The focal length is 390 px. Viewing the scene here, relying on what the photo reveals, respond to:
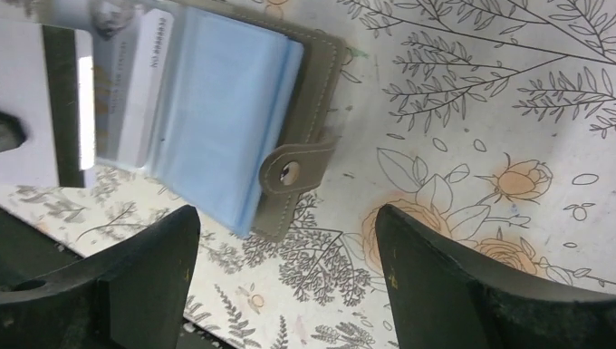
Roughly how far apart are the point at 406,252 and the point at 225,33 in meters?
0.125

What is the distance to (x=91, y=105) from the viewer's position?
0.560ft

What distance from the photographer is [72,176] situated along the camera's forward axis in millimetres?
186

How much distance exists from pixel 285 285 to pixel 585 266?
136 millimetres

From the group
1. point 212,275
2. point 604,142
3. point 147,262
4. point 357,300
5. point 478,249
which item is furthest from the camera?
point 212,275

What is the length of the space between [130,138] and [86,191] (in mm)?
71

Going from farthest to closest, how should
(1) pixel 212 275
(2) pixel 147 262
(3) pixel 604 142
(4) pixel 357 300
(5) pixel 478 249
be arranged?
(1) pixel 212 275
(4) pixel 357 300
(5) pixel 478 249
(3) pixel 604 142
(2) pixel 147 262

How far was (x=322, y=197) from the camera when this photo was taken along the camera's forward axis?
7.63 inches

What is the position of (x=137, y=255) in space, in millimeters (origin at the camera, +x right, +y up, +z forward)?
(-41, -19, 92)

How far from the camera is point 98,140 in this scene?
0.209 metres

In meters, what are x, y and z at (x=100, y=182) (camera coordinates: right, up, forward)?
(-0.133, -0.005, 0.243)

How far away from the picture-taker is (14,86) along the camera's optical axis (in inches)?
6.37

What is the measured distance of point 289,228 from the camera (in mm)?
204

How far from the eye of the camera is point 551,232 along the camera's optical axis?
0.164 m

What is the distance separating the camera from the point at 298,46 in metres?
0.166

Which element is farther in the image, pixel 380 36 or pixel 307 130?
pixel 307 130

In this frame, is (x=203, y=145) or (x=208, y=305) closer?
(x=203, y=145)

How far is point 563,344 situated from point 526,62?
0.426 feet

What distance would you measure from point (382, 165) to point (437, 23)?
0.209ft

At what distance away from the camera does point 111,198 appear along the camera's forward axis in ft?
0.796

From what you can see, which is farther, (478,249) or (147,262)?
(478,249)

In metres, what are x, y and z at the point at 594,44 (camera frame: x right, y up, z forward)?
(0.103, 0.047, 0.144)

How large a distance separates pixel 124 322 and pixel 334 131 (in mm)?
126
